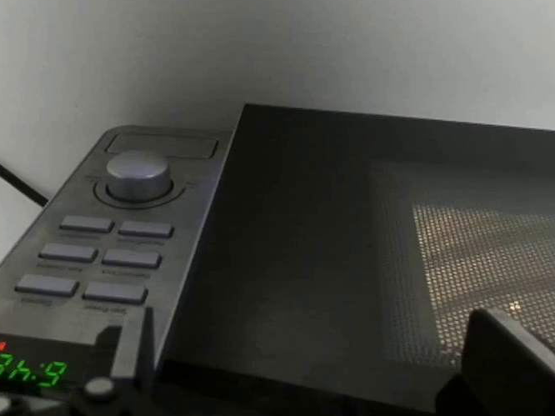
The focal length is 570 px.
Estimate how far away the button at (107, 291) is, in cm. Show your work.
True size: about 2.3 cm
Edges: (85, 289), (146, 296)
Size in pixels = sqrt((146 - 85)^2 + (296 - 289)^2) = 61 px
Distance = focal length * true size / size in pixels = 570 * 2.3 / 61 = 21.5 cm
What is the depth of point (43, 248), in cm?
23.4
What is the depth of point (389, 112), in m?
0.32
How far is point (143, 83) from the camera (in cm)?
34.2
